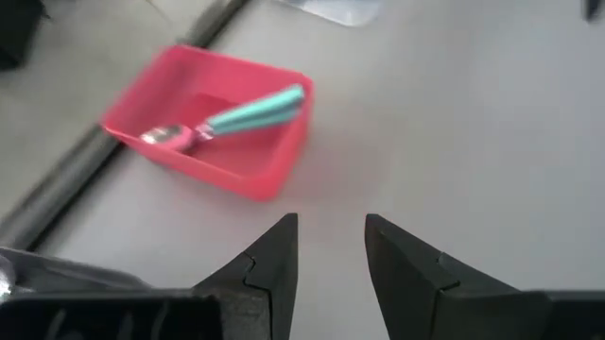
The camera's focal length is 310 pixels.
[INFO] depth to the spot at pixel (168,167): 0.340 m
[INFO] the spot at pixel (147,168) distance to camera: 0.346 m
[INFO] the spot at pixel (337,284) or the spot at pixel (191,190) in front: the spot at pixel (337,284)
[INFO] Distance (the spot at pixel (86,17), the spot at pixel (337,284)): 2.638 m
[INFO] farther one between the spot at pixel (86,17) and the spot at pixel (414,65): the spot at pixel (86,17)
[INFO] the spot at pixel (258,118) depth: 0.318 m
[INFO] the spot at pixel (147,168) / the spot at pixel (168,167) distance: 0.027 m
